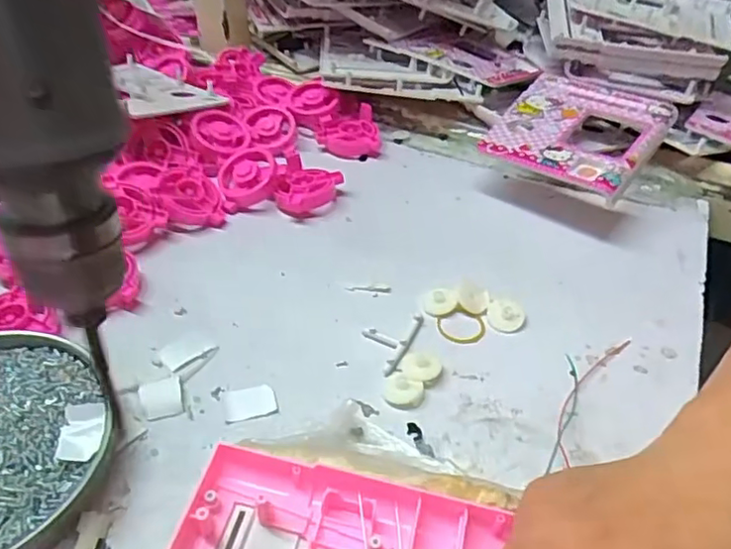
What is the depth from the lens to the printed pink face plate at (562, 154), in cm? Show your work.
Edge pixels: (513, 101), (650, 158)
Actual size across the view ≈ 11.7 cm
Size in pixels = √((650 − 513)² + (158 − 101)²) = 148 px
Focal length ≈ 610 px
Distance from the camera = focal length × actual size / size in pixels = 610 × 11.7 / 148 = 48.2 cm
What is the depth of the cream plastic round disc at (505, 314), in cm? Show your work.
Edge pixels: (485, 316), (526, 316)
Actual size across the view ≈ 2.6 cm
Size in pixels = 526 − 485 = 41 px
Distance from the camera = focal length × actual size / size in pixels = 610 × 2.6 / 41 = 38.7 cm
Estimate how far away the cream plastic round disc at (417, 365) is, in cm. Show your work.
Edge pixels: (398, 367), (442, 367)
Actual size across the view ≈ 2.5 cm
Size in pixels = 442 − 398 = 44 px
Distance from the camera = focal length × actual size / size in pixels = 610 × 2.5 / 44 = 34.7 cm
